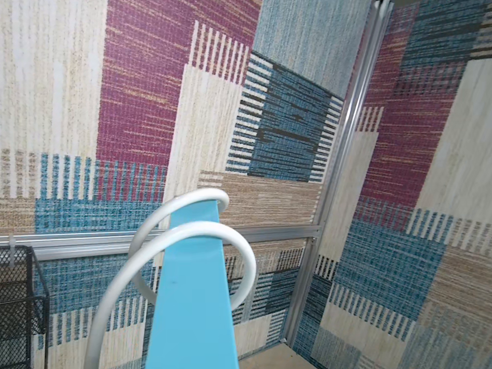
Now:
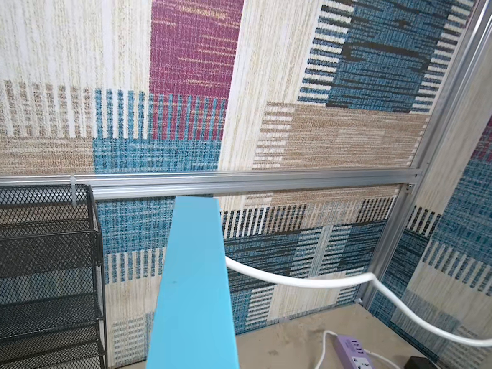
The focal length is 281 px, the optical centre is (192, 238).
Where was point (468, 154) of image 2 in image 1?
[351, 215]
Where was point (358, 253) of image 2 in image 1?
[280, 297]
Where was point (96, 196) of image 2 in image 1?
[37, 256]
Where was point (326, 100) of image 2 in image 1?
[247, 171]
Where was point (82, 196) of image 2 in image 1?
[22, 257]
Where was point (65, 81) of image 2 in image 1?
[10, 144]
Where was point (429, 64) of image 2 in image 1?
[317, 147]
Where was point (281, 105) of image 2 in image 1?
[213, 174]
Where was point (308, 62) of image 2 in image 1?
[232, 140]
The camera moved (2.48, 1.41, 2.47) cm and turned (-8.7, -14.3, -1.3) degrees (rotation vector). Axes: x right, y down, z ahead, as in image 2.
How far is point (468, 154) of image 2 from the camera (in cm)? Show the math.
Same point in image 1: (351, 215)
Lens distortion: small, but non-square pixels can throw off triangulation
Depth ~ 62.7 cm
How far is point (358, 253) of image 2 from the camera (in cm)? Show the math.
Same point in image 1: (280, 297)
Lens distortion: small
Corrected for the turn = (280, 297) rotated by (8.7, 14.3, 1.3) degrees = (361, 261)
Shift in y = 261 - 253 = 8 px, too small to triangulate
Depth ~ 78.4 cm
